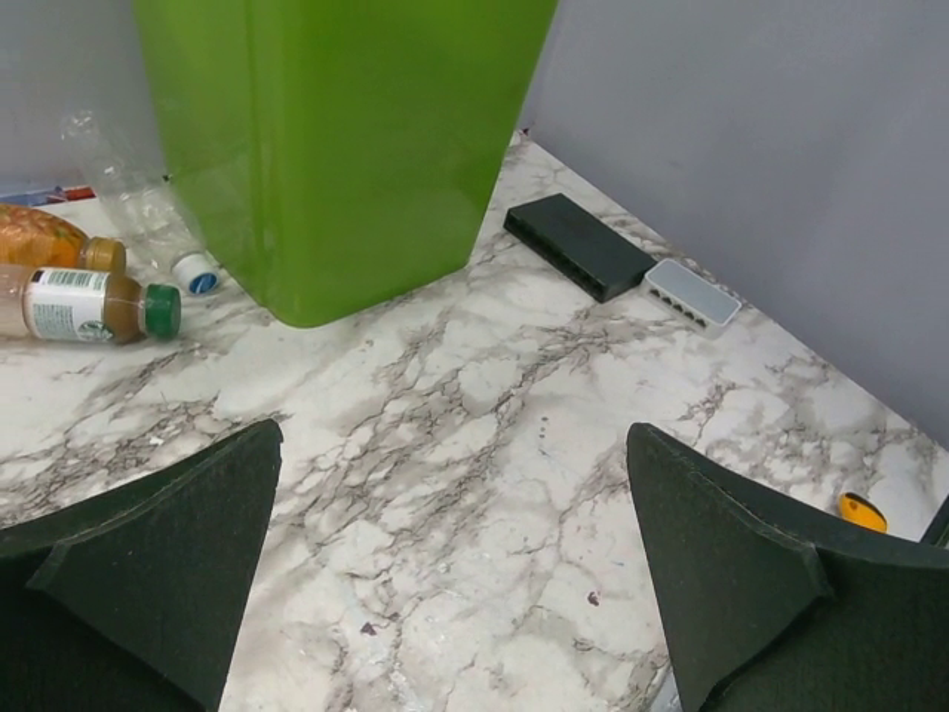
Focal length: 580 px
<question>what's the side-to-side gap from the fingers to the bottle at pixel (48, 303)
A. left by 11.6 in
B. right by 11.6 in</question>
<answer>A. left by 11.6 in</answer>
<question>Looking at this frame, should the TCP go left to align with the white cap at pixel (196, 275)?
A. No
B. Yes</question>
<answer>B. Yes</answer>
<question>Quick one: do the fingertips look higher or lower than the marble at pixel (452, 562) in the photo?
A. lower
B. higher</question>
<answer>B. higher</answer>
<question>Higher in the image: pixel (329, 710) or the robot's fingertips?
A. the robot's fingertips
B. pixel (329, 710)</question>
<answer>A. the robot's fingertips</answer>
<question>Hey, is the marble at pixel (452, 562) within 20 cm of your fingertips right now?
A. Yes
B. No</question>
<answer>B. No</answer>
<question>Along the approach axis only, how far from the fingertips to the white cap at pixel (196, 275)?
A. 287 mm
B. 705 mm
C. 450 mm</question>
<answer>A. 287 mm</answer>
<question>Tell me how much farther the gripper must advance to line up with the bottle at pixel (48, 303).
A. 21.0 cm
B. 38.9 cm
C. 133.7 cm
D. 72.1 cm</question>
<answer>A. 21.0 cm</answer>
